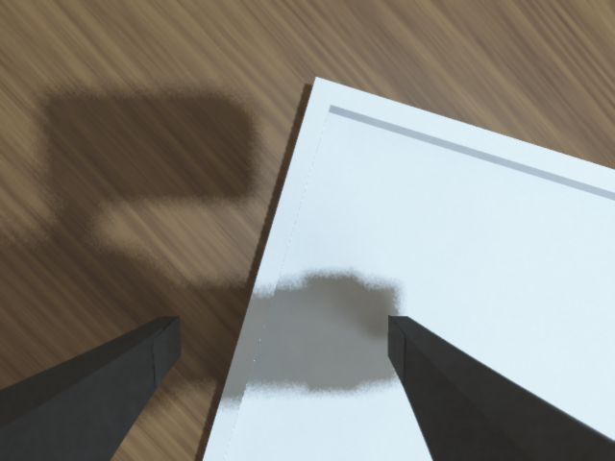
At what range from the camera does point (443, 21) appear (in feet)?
0.490

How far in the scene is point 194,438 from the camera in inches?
6.38

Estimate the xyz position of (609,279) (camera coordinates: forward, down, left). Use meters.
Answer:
(0.154, 0.020, -0.121)

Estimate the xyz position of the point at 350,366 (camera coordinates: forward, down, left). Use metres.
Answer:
(0.157, 0.055, -0.017)

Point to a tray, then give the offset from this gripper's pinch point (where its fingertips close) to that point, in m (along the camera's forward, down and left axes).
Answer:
[426, 255], offset (0.004, -0.031, -0.056)

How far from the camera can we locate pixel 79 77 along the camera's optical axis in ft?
0.493

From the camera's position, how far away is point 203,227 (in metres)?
0.155

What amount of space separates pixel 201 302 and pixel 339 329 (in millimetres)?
57

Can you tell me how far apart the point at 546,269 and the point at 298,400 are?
0.113 m

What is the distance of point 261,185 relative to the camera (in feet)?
0.505

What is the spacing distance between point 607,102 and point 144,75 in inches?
7.17

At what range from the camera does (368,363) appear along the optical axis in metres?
0.157

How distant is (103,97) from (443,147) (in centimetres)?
13.4

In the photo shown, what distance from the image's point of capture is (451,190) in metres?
0.151

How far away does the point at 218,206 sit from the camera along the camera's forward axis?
0.154 meters
